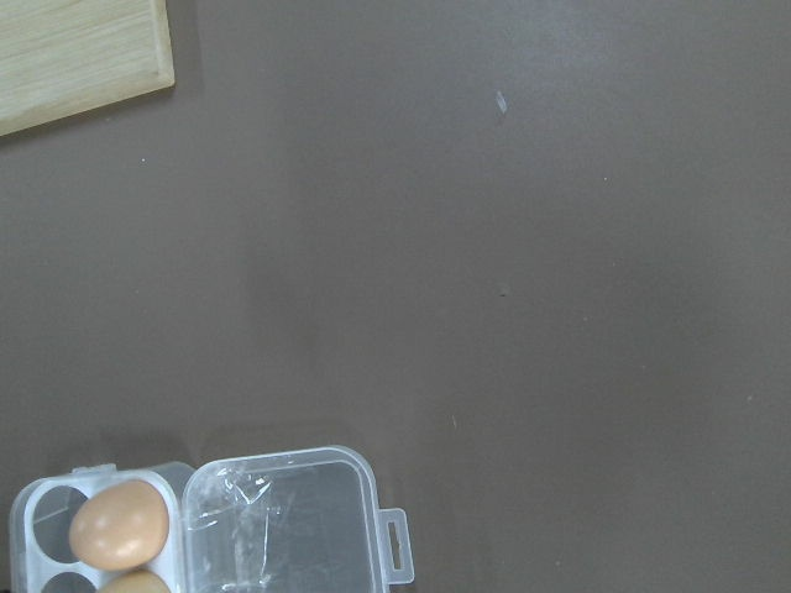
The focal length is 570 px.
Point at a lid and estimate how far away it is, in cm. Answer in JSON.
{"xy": [281, 521], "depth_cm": 31.6}
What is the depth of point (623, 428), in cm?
28.7
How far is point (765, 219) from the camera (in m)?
0.28
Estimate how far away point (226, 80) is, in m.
0.35
